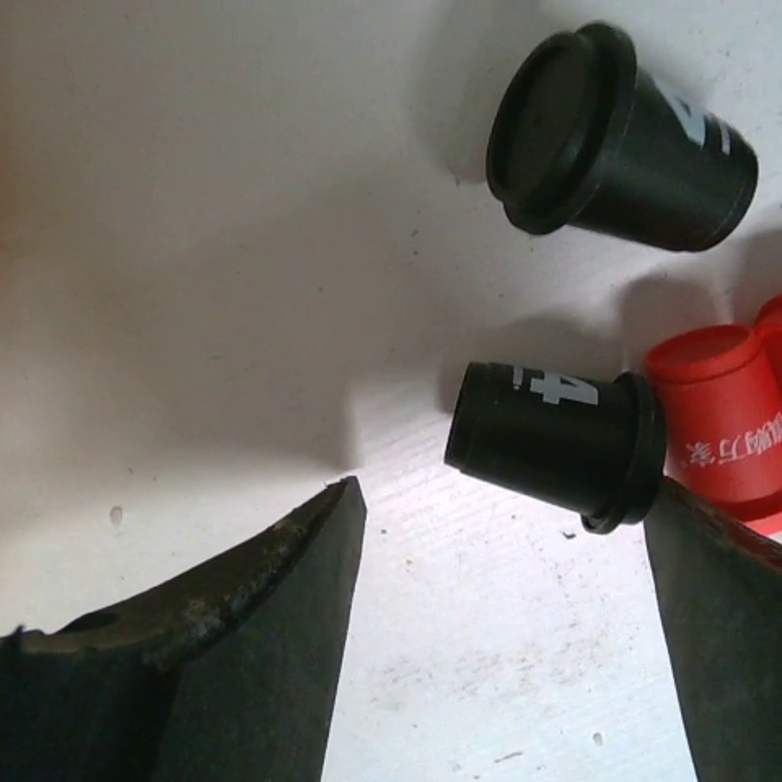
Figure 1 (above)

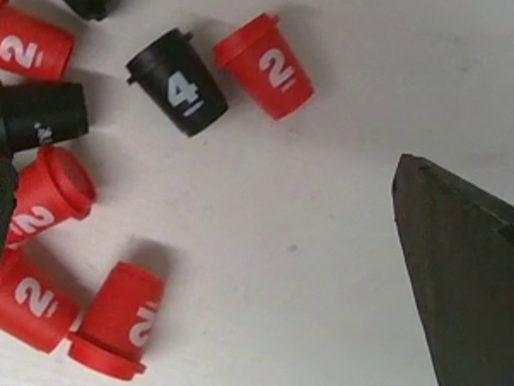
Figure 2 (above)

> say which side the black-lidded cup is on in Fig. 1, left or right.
Right.
